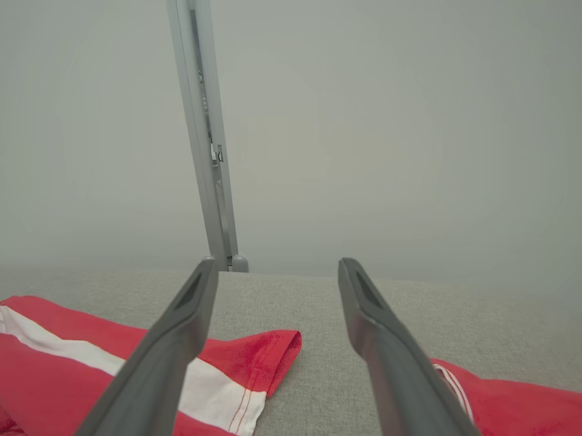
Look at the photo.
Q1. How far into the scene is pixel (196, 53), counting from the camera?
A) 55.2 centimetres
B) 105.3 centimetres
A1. A

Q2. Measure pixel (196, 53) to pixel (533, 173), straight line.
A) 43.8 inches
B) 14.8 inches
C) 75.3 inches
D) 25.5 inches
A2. D

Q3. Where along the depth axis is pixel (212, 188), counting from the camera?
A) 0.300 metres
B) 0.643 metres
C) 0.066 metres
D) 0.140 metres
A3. B

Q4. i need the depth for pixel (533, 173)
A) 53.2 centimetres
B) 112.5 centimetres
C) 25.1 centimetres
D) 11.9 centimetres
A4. A

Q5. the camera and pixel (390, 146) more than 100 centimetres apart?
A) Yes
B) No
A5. B

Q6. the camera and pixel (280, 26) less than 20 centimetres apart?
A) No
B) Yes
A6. A

